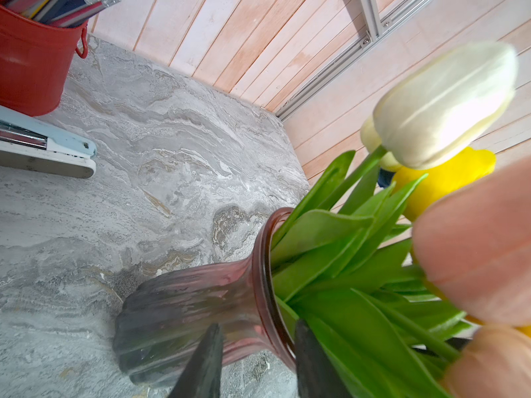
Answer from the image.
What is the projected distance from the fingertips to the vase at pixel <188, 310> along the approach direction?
5.9 cm
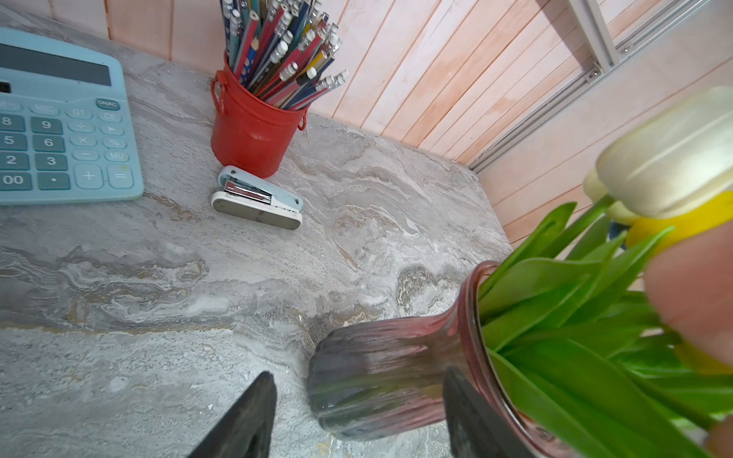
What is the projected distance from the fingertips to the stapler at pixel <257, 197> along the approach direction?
22.9 cm
